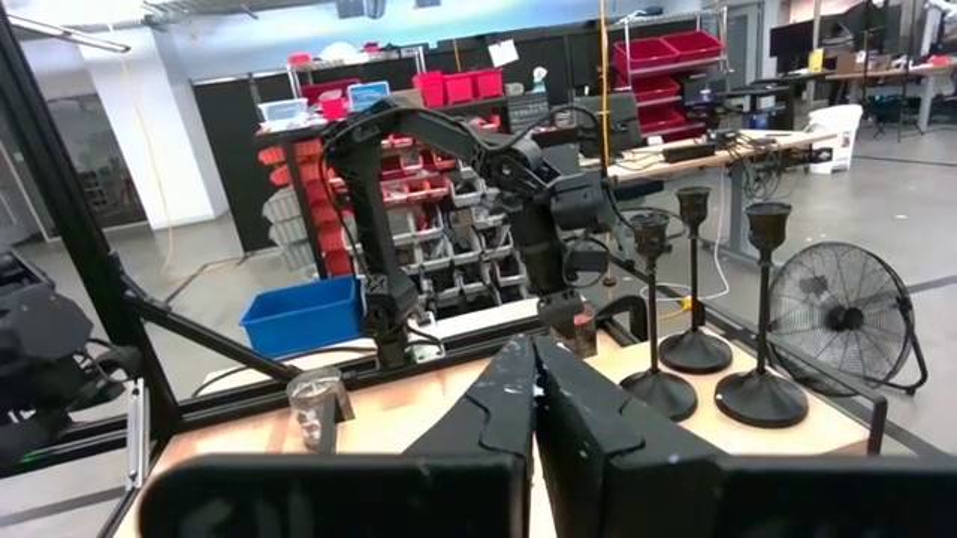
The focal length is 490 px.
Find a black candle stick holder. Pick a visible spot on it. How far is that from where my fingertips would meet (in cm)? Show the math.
Where the fingertips would meet: pixel (528, 355), depth ≈ 10.9 cm
Black candle stick holder: pixel (696, 353), depth ≈ 46.7 cm
Forward = object depth − fingertip depth = 46.7 − 10.9 = 35.8 cm
Right of the fingertips ≈ 19.6 cm
Down from the fingertips ≈ 5.9 cm
Straight-line distance = √(forward² + right² + down²) = √(35.8² + 19.6² + 5.9²) = 41.2 cm
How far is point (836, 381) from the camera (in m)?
0.375
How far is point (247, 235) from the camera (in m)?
4.752
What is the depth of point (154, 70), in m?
4.688
